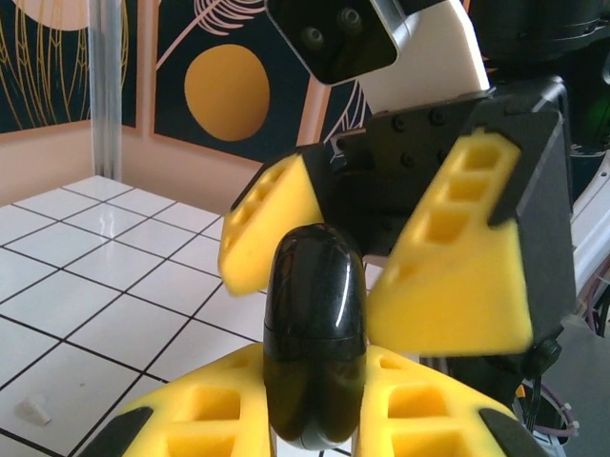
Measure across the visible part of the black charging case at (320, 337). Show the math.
Physical span ≈ 1.9 cm
Opposite edges: (263, 337), (365, 337)
Span in the image = 365 - 263 = 102 px
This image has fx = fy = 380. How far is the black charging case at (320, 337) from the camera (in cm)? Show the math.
Depth = focal length × physical span / span in the image = 380 × 1.9 / 102 = 7.1 cm
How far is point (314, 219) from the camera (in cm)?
16.8
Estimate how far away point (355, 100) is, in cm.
67.8
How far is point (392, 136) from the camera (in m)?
0.152
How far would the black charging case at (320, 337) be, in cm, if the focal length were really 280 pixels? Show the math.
Depth = focal length × physical span / span in the image = 280 × 1.9 / 102 = 5.2 cm
